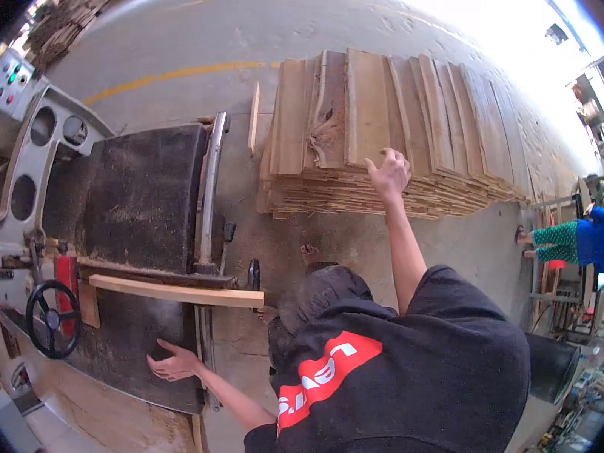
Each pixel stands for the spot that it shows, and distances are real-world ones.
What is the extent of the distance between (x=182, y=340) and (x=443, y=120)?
1024mm

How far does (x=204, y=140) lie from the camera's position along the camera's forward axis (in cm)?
64.3

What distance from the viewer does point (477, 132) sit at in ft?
1.912

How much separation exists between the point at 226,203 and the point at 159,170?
0.879 meters

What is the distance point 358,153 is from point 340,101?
0.653ft

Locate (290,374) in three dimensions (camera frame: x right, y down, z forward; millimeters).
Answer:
(-18, 249, 335)

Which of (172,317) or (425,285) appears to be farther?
(172,317)

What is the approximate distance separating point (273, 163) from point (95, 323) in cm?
79.9

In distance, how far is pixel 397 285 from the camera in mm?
431

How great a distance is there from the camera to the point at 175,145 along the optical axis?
22.52 inches

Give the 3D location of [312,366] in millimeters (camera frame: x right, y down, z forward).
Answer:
(15, 203, 293)

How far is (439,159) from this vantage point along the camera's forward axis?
0.582 metres

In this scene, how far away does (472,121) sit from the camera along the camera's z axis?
0.591m

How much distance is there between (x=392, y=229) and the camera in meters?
0.461

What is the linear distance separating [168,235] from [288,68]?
0.727 meters

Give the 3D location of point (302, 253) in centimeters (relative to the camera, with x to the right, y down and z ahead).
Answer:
(0.0, 16.3, 140.9)

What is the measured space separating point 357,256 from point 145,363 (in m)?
1.270

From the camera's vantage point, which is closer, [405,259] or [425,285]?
[425,285]

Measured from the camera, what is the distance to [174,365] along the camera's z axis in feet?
1.509

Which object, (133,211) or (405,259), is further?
(133,211)

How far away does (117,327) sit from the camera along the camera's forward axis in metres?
0.466
